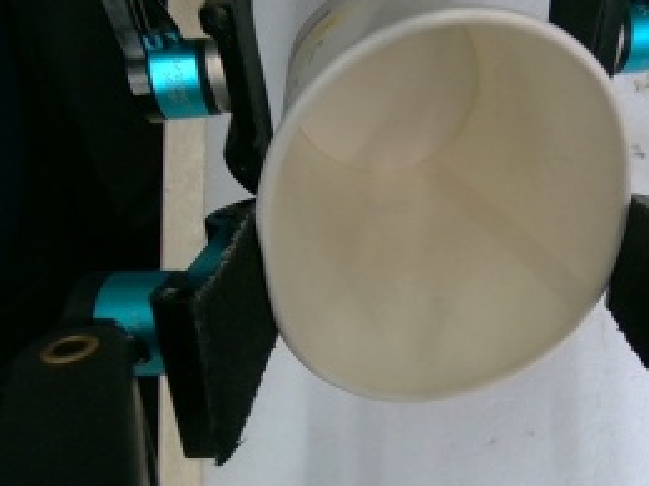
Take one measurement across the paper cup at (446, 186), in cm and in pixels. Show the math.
Physical size ≈ 6.4 cm
Edges: (395, 400), (489, 7)
Size in the image = √((489 − 395)² + (400 − 7)²) = 404 px
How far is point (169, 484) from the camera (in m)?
0.17
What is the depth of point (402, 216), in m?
0.14
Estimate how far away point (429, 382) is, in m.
0.10
